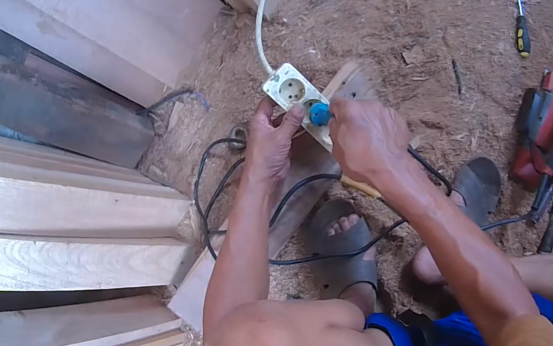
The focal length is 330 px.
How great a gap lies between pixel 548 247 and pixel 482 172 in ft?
0.78

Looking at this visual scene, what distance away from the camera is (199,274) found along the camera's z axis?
0.58 metres

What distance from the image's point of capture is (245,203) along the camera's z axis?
1.467 feet

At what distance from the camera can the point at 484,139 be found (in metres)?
0.55

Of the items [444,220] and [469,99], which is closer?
[444,220]

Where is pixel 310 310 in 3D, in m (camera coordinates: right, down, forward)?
(0.030, 0.127, 0.281)

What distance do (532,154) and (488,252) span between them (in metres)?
0.35

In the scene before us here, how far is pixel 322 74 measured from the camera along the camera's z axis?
60.0cm

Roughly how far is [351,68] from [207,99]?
1.055ft

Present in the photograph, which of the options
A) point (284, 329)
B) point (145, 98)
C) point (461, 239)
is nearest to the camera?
point (284, 329)

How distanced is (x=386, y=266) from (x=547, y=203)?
1.261 ft

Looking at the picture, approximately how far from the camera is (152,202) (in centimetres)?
57.4

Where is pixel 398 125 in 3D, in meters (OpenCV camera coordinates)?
(0.143, -0.058, 0.363)

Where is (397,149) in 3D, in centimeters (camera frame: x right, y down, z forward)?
(13.5, -2.7, 34.7)

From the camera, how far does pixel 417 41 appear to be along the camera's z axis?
568mm

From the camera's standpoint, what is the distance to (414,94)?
1.910 ft

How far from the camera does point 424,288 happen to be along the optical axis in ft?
1.86

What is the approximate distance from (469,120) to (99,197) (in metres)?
0.69

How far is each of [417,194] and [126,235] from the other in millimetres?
497

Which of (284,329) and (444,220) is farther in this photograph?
(444,220)

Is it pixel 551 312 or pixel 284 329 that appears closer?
pixel 284 329

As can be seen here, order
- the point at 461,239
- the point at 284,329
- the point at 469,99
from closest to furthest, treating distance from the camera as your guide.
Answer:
1. the point at 284,329
2. the point at 461,239
3. the point at 469,99

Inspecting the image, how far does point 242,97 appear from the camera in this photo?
2.171ft
